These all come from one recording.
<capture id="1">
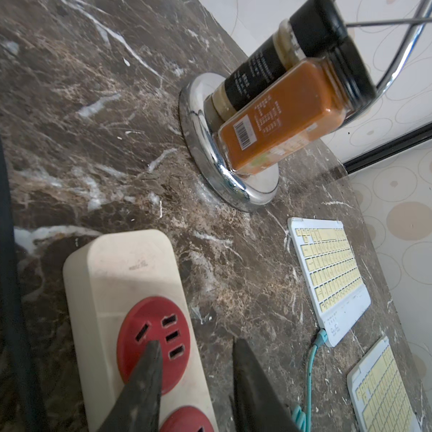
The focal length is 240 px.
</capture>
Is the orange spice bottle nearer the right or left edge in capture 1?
Right
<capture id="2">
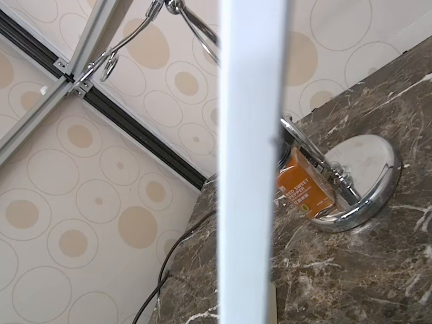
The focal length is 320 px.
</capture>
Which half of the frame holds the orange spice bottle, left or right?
Right
